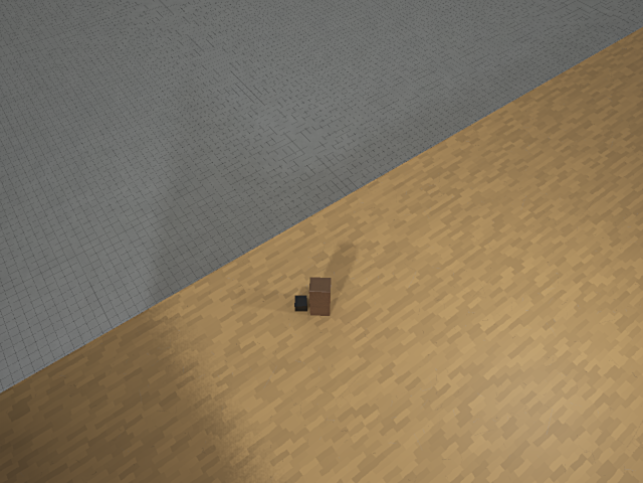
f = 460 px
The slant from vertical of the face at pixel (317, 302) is 0°.
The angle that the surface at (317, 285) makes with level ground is 0°.
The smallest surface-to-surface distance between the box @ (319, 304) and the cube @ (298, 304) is 0.6 cm.
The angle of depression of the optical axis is 55°.
